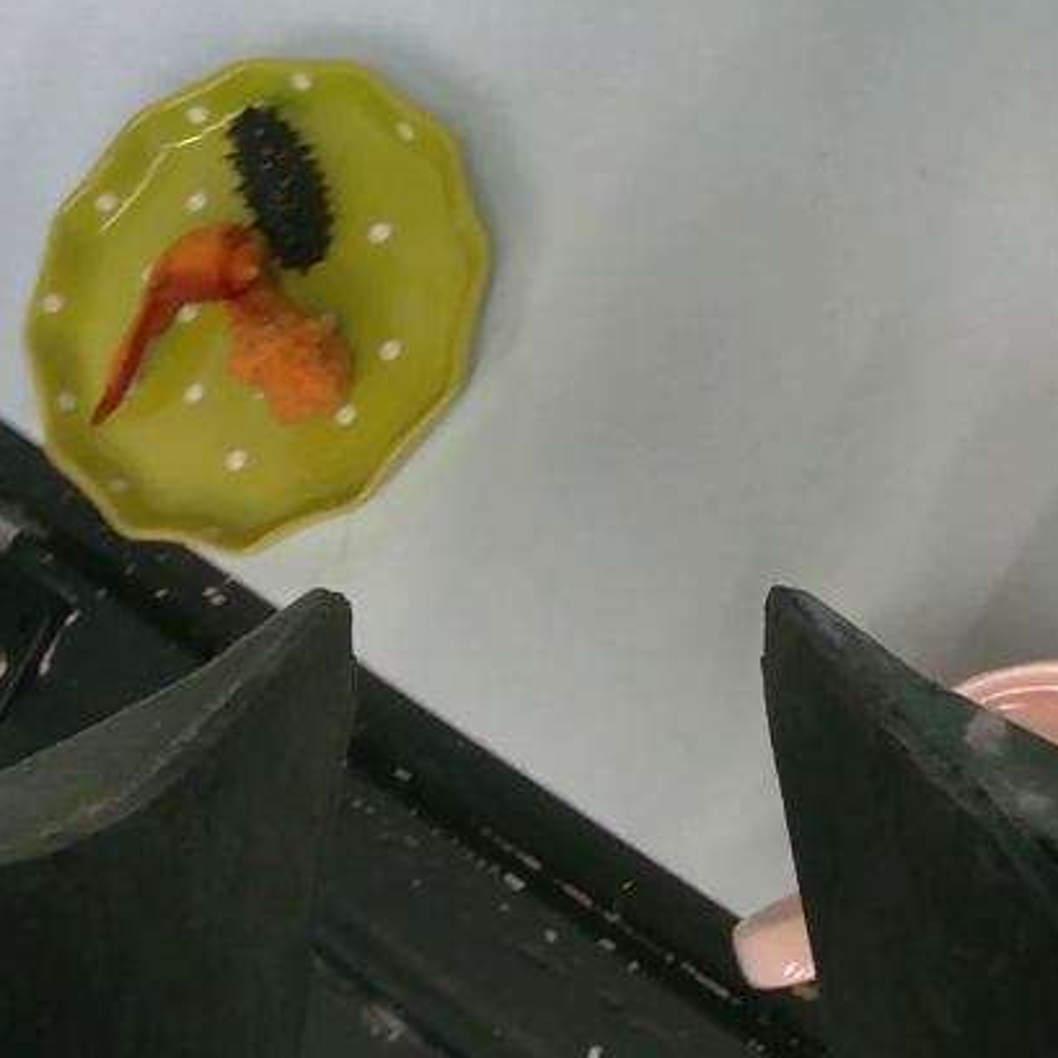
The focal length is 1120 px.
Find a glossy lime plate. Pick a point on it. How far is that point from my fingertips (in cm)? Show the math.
Where the fingertips would meet: pixel (558, 617), depth ≈ 14.9 cm
Glossy lime plate: pixel (200, 472), depth ≈ 42.7 cm
Ahead = object depth - fingertip depth = 42.7 - 14.9 = 27.8 cm
Right of the fingertips ≈ -13.9 cm
Down from the fingertips ≈ -2.4 cm
Total distance = √(ahead² + right² + down²) = √(27.8² + (-13.9)² + (-2.4)²) = 31.2 cm
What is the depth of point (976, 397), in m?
0.356
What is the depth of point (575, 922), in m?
0.363
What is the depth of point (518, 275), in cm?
41.1
